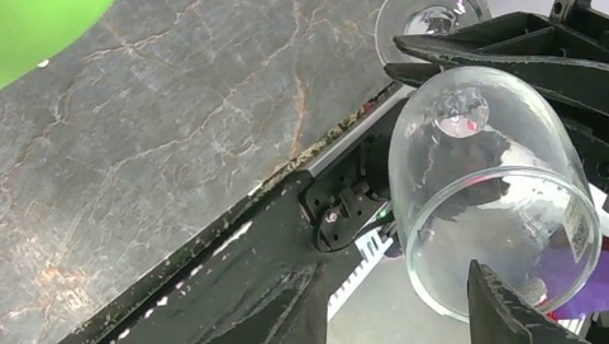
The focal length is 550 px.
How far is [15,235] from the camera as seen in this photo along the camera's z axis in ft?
1.175

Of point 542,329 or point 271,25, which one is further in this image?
point 271,25

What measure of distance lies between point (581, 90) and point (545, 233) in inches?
4.66

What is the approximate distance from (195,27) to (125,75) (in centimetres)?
7.0

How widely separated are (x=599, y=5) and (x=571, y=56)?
0.459m

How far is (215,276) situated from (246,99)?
0.480 ft

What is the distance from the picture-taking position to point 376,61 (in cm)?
58.5

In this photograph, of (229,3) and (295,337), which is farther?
(229,3)

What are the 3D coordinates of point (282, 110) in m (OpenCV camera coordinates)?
(-0.017, -0.053, 0.498)

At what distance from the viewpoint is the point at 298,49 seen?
0.515m

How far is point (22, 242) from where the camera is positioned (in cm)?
36.1

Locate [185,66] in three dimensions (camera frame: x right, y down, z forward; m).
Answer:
(-0.086, -0.078, 0.440)

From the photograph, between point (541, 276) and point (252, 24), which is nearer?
point (541, 276)

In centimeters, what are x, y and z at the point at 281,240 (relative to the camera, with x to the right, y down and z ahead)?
(-1.8, 6.0, 48.6)

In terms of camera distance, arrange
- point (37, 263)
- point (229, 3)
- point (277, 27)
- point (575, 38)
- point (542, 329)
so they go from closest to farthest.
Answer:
point (542, 329)
point (575, 38)
point (37, 263)
point (229, 3)
point (277, 27)

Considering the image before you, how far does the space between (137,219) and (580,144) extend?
0.299 m

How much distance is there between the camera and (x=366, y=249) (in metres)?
0.556

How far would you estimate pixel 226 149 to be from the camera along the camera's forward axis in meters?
0.458

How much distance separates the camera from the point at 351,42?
0.561m

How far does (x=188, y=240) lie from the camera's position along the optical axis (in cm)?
43.1

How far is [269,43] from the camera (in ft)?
1.618

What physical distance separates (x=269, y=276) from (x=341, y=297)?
0.090 meters

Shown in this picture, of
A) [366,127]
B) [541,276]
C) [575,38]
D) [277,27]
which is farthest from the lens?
[366,127]
